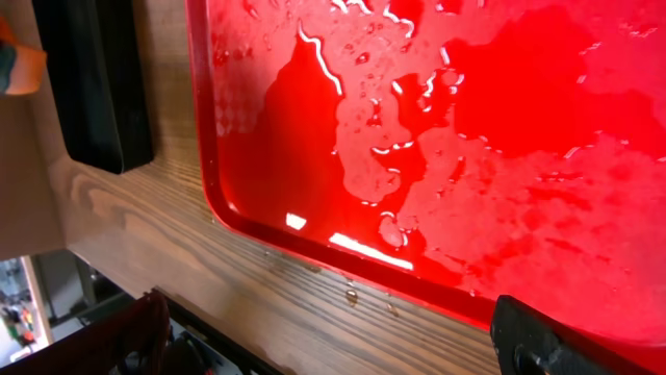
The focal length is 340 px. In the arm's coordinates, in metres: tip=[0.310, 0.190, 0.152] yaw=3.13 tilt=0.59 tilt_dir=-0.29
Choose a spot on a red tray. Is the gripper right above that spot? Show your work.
Red tray: pixel (433, 133)
Spot straight below the gripper: (463, 184)
Gap right in the image ≈ -0.022 m
Gap up in the image ≈ 0.032 m
Image right, in the arm's axes = (cos(yaw), sin(yaw)) = (cos(3.13), sin(3.13)) = (-1.000, 0.012)
Image up, in the arm's axes = (-sin(yaw), cos(yaw)) = (-0.012, -1.000)
Move = gap right × image right + gap up × image up = -0.022 × (-1.000, 0.012) + 0.032 × (-0.012, -1.000) = (0.022, -0.032) m
Target = tip + move = (0.310, 0.190) + (0.022, -0.032) = (0.332, 0.158) m
Length of the move = √(0.022² + (-0.032)²) = 0.039 m
Lined up (within 0.02 m)? 0.039 ≥ 0.02, so no
